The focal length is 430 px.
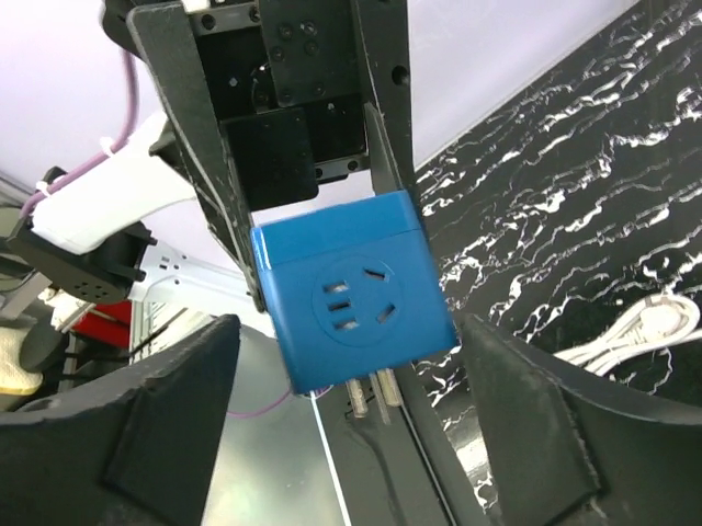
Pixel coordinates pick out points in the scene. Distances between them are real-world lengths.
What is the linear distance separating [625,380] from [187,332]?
827 mm

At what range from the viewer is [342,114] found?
0.219 m

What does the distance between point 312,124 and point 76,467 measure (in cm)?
18.7

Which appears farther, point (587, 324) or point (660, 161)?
point (660, 161)

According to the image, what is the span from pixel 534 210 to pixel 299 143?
495 mm

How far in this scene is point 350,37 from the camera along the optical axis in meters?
0.191

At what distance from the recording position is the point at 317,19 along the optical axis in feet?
0.601

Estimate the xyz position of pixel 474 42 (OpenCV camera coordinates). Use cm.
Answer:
(20.4, -38.6, 72.9)

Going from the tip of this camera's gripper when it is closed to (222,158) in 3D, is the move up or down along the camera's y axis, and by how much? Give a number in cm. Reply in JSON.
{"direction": "up", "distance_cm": 6.3}

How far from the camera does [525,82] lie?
0.752 m

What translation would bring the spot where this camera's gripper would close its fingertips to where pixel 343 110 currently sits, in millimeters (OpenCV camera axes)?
(-4, -99, 68)

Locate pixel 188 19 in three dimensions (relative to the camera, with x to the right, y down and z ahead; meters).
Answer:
(-0.063, -0.094, 0.161)

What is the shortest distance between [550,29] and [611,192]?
0.371 meters

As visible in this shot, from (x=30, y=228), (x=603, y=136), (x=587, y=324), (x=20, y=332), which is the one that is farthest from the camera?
(x=20, y=332)

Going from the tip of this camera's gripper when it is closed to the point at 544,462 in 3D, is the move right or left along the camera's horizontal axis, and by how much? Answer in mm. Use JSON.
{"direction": "right", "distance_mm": 40}

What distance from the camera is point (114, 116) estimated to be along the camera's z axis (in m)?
0.664

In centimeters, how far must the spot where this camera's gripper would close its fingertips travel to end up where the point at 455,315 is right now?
48.1

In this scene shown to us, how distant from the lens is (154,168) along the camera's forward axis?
1.086 feet

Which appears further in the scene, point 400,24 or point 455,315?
point 455,315

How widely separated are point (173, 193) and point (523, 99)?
24.61 inches

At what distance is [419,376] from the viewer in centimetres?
59.3

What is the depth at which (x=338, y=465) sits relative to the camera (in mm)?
591

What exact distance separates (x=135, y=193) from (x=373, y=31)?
0.265 m

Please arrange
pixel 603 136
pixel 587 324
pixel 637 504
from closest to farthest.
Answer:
1. pixel 637 504
2. pixel 587 324
3. pixel 603 136

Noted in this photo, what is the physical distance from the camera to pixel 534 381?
90 millimetres

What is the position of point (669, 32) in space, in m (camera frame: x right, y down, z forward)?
(0.470, -0.353, 0.636)

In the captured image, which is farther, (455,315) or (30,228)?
(455,315)
